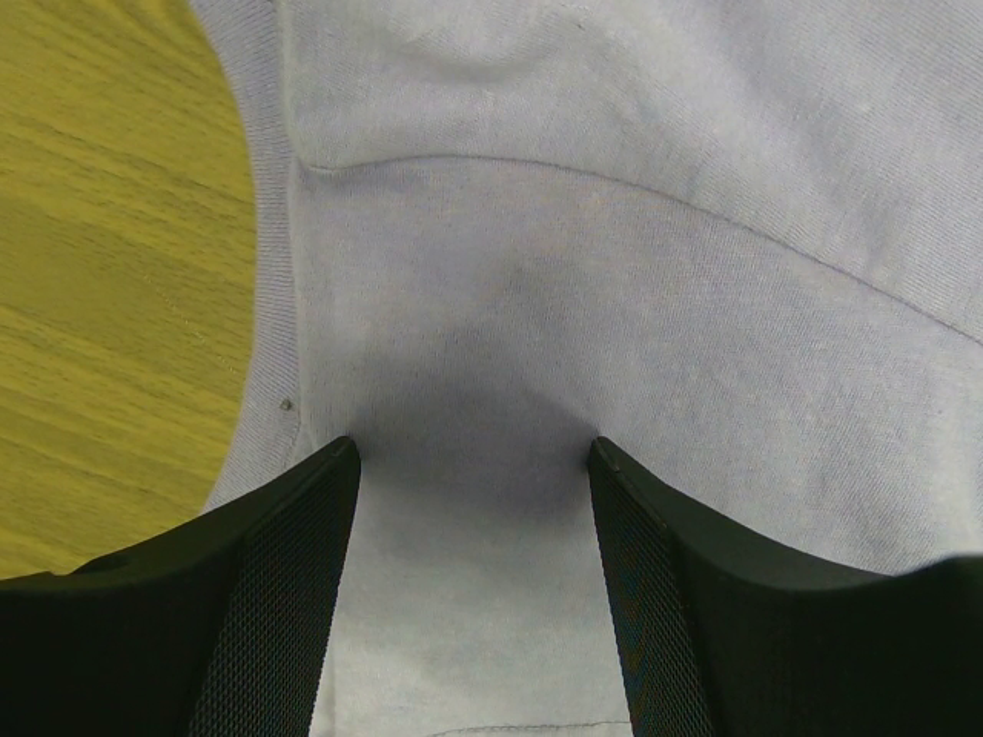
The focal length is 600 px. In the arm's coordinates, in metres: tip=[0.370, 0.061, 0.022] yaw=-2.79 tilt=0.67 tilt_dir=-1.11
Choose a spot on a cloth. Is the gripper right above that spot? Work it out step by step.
Cloth: at (673, 229)
Where the gripper would land: (473, 442)
Error right in the image ≈ 0.047 m
Error up in the image ≈ 0.054 m
Image right, in the arm's axes = (cos(yaw), sin(yaw)) = (cos(-2.79), sin(-2.79)) = (-0.939, -0.344)
Image up, in the arm's axes = (-sin(yaw), cos(yaw)) = (0.344, -0.939)
Move = error right · image right + error up · image up = 0.047 · (-0.939, -0.344) + 0.054 · (0.344, -0.939) = (-0.026, -0.067) m
New position = tip + move = (0.370, 0.061) + (-0.026, -0.067) = (0.344, -0.006) m
Distance to move = √((-0.026)² + (-0.067)²) = 0.072 m
Lined up (within 0.02 m)? 0.072 ≥ 0.02, so no
